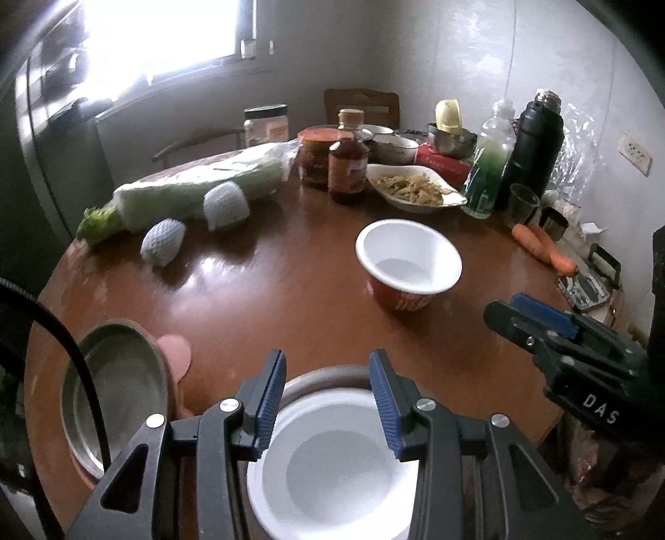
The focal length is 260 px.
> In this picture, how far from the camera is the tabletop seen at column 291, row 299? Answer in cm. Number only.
26.5
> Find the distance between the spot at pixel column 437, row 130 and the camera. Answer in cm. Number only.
39.7
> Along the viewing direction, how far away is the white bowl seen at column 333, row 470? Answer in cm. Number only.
15.0
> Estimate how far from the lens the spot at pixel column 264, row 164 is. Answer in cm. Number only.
34.3
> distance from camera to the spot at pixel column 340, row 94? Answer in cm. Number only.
97.1
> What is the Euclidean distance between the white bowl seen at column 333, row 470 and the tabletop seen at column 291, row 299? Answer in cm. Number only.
17.1
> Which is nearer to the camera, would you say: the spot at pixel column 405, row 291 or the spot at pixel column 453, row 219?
spot at pixel column 405, row 291
